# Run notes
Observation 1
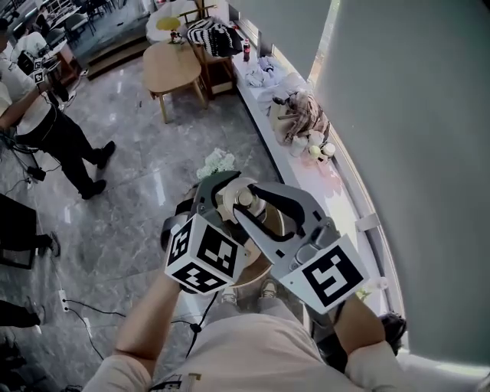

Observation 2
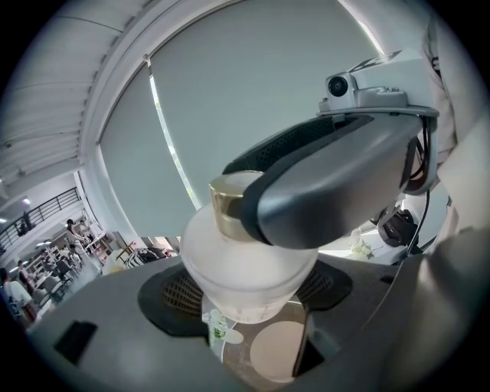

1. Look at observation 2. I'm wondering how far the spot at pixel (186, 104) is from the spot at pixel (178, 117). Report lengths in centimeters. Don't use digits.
eleven centimetres
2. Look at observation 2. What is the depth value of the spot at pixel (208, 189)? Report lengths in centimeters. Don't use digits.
eighty-seven centimetres
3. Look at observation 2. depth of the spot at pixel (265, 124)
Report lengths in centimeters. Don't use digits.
sixty-three centimetres
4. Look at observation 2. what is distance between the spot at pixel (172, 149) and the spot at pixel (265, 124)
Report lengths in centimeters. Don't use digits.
seventy-three centimetres
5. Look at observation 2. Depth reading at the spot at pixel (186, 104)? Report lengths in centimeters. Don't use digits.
sixty-five centimetres
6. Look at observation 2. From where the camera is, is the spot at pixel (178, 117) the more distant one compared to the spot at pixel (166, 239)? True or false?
false
